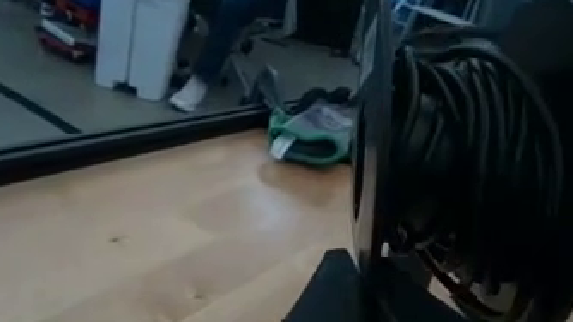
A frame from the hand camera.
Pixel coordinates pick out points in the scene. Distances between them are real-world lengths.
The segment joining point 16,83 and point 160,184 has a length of 249.0 centimetres.
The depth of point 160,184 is 43.8 centimetres.
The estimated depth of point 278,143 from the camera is 54.1 centimetres.
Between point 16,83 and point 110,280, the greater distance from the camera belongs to point 16,83.
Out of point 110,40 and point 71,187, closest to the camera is point 71,187.
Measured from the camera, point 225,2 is 288.0 centimetres away.
